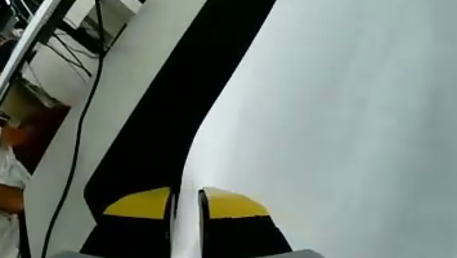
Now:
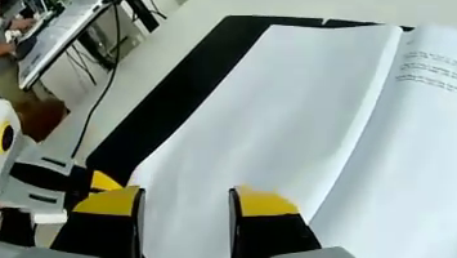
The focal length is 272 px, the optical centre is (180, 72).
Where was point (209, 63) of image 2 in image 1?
[236, 13]
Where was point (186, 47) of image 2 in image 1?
[194, 3]
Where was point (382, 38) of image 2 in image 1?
out of view
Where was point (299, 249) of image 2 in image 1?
on the gripper
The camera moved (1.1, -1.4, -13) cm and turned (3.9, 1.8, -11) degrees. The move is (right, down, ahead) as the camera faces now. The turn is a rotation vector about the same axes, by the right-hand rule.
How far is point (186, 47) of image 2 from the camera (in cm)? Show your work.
Match in image 1: (194, 3)
Lens distortion: small
With the camera's turn undone = (194, 3) rotated by (-3.9, -1.8, 11) degrees = (196, 25)
Shift in y = 25 − 47 = -22 px
Pixels from centre = 25 − 72 = -47 px
Depth = (focal length × move down − pixels from centre × move ahead) ÷ shift = (272 × (-1.4) − (-47) × (-13)) ÷ (-22) = (-380.8 − 611) ÷ (-22) = -991.8 ÷ (-22) = 45.1 cm
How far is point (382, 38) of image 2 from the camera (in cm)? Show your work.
Match in image 1: out of view, so can't triangulate
Depth by eye ≈ 20.4 cm
